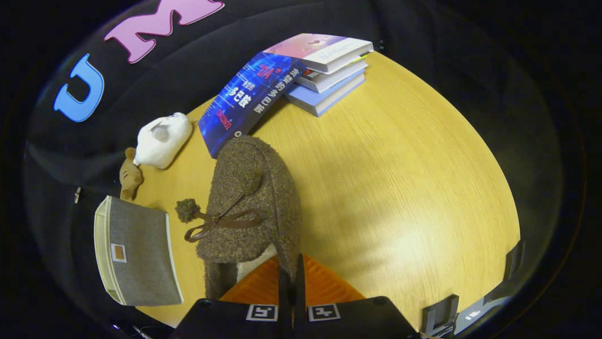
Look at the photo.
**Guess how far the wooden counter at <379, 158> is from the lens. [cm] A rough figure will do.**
26 cm.

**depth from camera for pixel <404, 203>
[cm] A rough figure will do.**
22 cm.

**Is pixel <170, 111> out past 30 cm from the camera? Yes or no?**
Yes.

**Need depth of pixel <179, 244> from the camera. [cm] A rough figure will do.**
32 cm.

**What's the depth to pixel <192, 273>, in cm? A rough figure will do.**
28 cm.

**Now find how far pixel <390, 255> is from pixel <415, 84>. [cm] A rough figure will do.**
37 cm.

